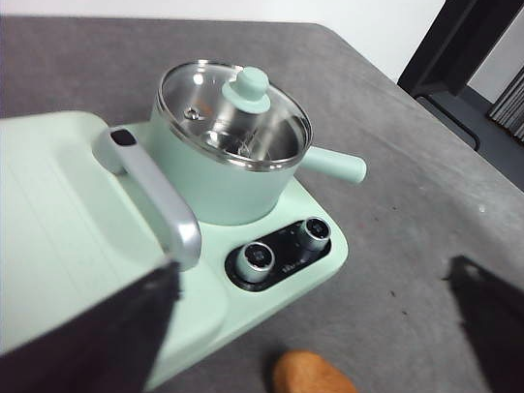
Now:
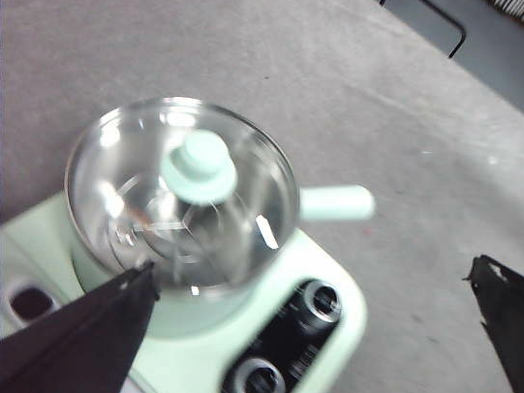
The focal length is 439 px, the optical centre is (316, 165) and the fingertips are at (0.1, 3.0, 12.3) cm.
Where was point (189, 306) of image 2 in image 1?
[221, 169]
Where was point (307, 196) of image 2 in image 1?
[313, 149]
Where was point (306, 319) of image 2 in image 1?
[299, 241]
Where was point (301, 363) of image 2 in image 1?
[292, 267]
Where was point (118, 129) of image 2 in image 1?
[199, 73]
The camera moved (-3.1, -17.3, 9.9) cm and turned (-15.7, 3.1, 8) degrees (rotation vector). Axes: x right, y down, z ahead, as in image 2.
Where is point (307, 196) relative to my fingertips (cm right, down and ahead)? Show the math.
Match in image 1: (313, 149)
Lens distortion: small
Without the rotation = (313, 149) rotated by (15.7, -3.1, -8) degrees = (277, 27)
Parallax in y = 27 - 196 = -169 px
Pixels from centre = 27 - 165 = -138 px
Depth = (focal length × move down - pixels from centre × move ahead) / parallax = (439 × (-17.3) - (-138) × 9.9) / (-169) = (-7594.7 - (-1366.2)) / (-169) = -6228.5 / (-169) = 36.9 cm
Right of the camera = (x - centre x) × depth / focal length = (307 - 316) × 36.9 / 439 = -0.8 cm
Down from the camera = (y - centre y) × depth / focal length = (196 - 165) × 36.9 / 439 = 2.6 cm
Offset = (right, down, depth) - fingertips = (-0.8, 2.6, 36.9) - (0.1, 3.0, 12.3) = (-0.9, -0.4, 24.6) cm
Between the fingers? no
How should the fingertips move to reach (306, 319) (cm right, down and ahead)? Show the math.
Match in image 1: (299, 241)
Lens distortion: small
Without the rotation = (299, 241) rotated by (15.7, -3.1, -8) degrees = (278, 123)
Parallax in y = 123 - 319 = -196 px
Pixels from centre = 123 - 165 = -42 px
Depth = (focal length × move down - pixels from centre × move ahead) / parallax = (439 × (-17.3) - (-42) × 9.9) / (-196) = (-7594.7 - (-415.8)) / (-196) = -7178.9 / (-196) = 36.6 cm
Right of the camera = (x - centre x) × depth / focal length = (306 - 316) × 36.6 / 439 = -0.8 cm
Down from the camera = (y - centre y) × depth / focal length = (319 - 165) × 36.6 / 439 = 12.8 cm
Offset = (right, down, depth) - fingertips = (-0.8, 12.8, 36.6) - (0.1, 3.0, 12.3) = (-0.9, 9.8, 24.3) cm
Between the fingers? no
